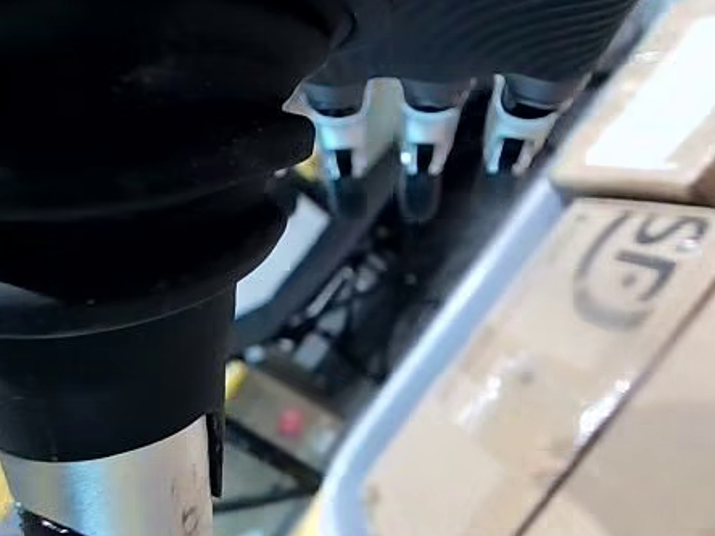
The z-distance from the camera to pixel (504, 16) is 3 inches.
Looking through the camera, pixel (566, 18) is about 3 inches away.
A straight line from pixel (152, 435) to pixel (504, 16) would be 3 inches long.
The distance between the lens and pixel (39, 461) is 3 inches.
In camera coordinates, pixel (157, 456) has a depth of 3 inches.
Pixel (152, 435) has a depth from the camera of 3 inches.
